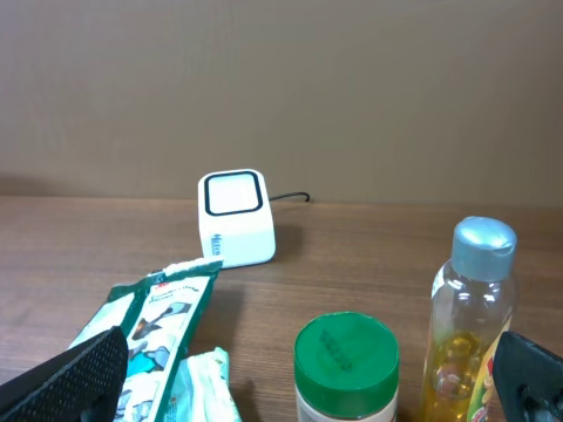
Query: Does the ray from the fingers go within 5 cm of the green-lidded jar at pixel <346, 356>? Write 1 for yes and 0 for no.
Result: 0
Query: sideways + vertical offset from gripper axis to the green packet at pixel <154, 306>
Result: left by 14.6 cm; down by 15.5 cm
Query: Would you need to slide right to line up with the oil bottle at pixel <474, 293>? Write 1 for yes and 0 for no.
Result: 1
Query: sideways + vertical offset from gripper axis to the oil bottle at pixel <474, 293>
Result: right by 8.6 cm; down by 5.2 cm
